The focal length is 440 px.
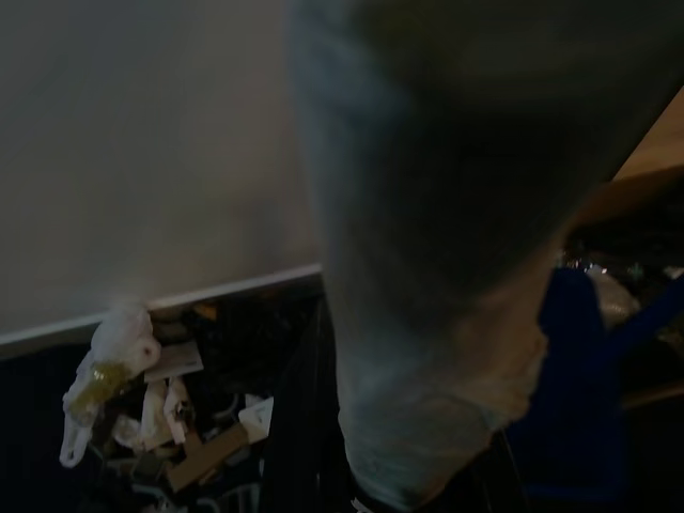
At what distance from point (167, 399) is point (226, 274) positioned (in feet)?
0.716

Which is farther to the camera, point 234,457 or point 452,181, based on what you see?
point 234,457

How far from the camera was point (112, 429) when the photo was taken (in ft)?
2.248

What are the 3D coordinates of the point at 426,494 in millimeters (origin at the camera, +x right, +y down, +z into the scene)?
(11, 32, 59)

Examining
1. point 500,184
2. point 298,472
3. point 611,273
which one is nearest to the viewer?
point 500,184

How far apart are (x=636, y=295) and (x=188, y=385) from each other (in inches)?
28.58

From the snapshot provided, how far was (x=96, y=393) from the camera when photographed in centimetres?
64.7

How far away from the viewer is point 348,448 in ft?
0.203

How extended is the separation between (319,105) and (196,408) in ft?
2.455

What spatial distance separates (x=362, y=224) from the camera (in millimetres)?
42

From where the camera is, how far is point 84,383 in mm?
646

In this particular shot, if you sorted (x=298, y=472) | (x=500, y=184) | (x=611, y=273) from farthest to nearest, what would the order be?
1. (x=611, y=273)
2. (x=298, y=472)
3. (x=500, y=184)

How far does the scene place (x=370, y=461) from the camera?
59mm

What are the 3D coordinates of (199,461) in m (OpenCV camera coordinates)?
(-0.227, 0.317, 0.670)

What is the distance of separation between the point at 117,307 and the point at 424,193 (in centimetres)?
78.6

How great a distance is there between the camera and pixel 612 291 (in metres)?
0.660

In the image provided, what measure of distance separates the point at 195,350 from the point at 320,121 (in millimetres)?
741

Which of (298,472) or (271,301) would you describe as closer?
(298,472)

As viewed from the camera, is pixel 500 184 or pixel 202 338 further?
pixel 202 338

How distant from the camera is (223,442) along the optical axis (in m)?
0.682

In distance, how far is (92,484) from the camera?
71.3 centimetres

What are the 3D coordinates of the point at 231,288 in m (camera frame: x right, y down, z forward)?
(-0.191, 0.053, 0.730)

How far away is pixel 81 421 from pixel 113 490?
0.408 ft
